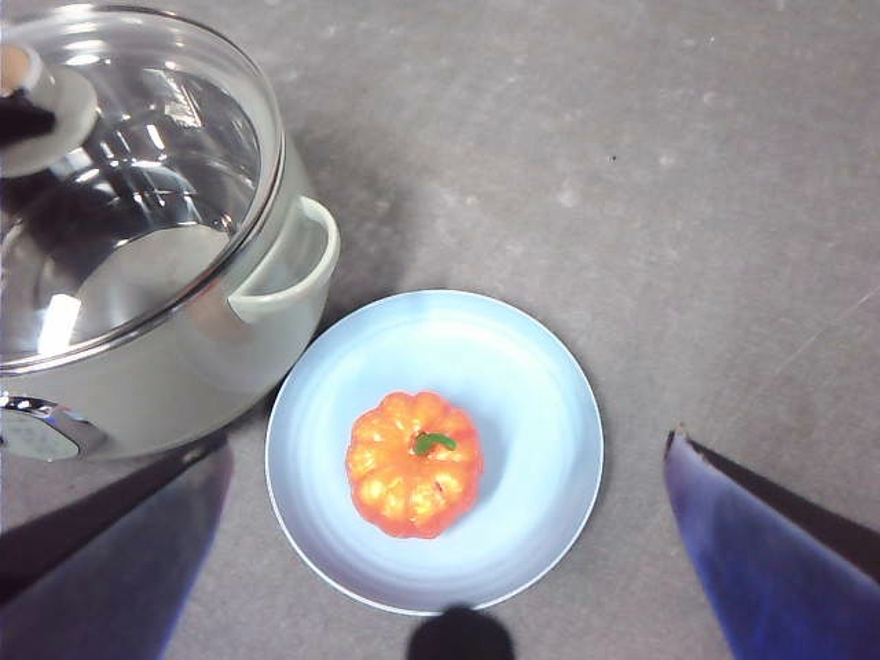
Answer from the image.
To line up with the orange pumpkin, the gripper should sidestep left.
For the orange pumpkin versus the blue plate @ (465, 347) in the camera frame, the vertical direction is down.
Horizontal direction the lid must be moved in the image to align with the gripper: right.
To place the blue plate @ (465, 347) at the lid, the robot would have to move it horizontally to the left in the image.
Sliding the lid over to the blue plate @ (465, 347) would move it in the image in this vertical direction: down.
